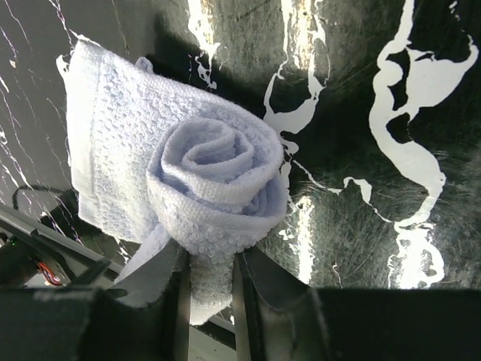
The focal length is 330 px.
[request] How far from the tips of my gripper is the white towel at (212,176), in inches?
[reply] From the fingertips, the distance to the white towel at (212,176) comes to 1.9 inches.
